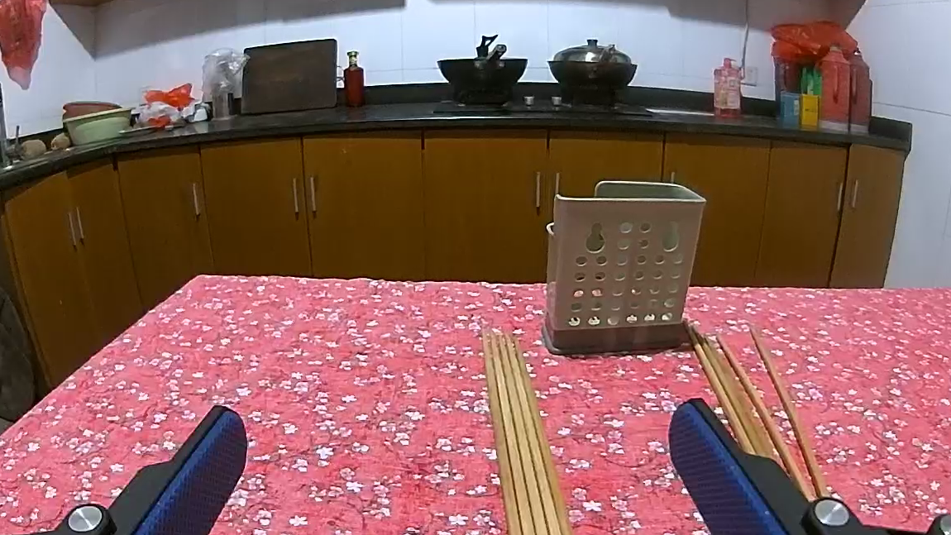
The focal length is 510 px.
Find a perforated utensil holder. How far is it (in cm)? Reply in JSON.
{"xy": [623, 244], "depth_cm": 41.6}
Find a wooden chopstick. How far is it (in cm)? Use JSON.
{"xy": [783, 394], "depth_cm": 35.5}
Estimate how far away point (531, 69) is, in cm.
196.7
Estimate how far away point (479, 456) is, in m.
0.322
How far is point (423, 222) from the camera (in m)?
1.597
